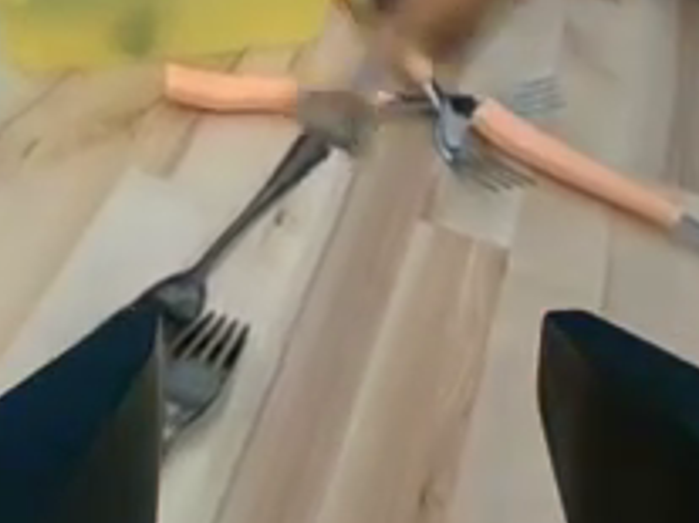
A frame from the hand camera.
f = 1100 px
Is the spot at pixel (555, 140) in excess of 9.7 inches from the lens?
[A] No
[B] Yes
B
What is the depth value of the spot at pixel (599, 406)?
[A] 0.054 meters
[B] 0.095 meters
B
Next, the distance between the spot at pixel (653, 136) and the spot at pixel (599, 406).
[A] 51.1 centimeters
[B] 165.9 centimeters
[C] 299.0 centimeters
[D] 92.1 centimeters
A
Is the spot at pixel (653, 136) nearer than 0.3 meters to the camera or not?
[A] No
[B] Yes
A
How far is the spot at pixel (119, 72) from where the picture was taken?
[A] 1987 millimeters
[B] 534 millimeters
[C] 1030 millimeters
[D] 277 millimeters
B
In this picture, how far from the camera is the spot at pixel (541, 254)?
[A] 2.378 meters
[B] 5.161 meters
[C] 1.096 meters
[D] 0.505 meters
D
